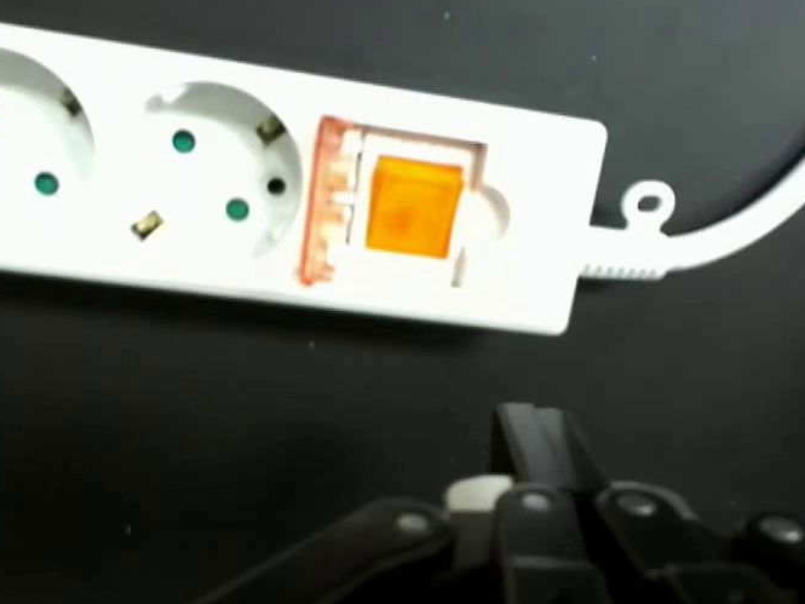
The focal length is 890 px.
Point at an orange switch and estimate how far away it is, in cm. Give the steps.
Location: (418, 188)
Edge pixels: (407, 253), (420, 162)
Apparent span = sqrt((420 - 407)^2 + (253 - 162)^2) = 92 px
True span ≈ 2.0 cm
Distance = focal length * true span / apparent span = 890 * 2.0 / 92 = 19.3 cm
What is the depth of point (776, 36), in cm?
23.4
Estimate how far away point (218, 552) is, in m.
0.250
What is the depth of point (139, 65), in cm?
18.8
